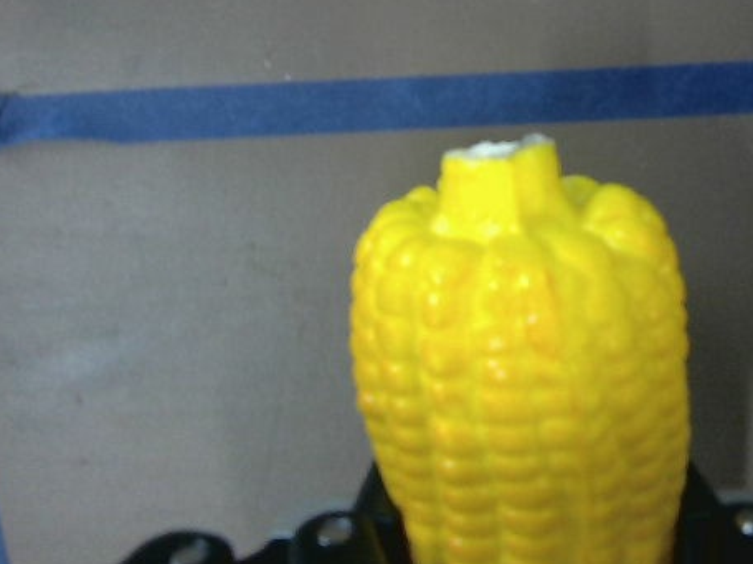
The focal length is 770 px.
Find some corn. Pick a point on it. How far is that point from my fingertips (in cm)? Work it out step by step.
Where the fingertips would meet: pixel (522, 456), depth ≈ 16.0 cm
Corn: pixel (519, 317), depth ≈ 9.8 cm
Forward = object depth - fingertip depth = 9.8 - 16.0 = -6.2 cm
Right of the fingertips ≈ -0.5 cm
Down from the fingertips ≈ -4.0 cm
Total distance = √(forward² + right² + down²) = √((-6.2)² + (-0.5)² + (-4.0)²) = 7.4 cm
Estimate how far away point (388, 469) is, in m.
0.11
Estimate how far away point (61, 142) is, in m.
0.14
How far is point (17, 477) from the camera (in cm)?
16.3
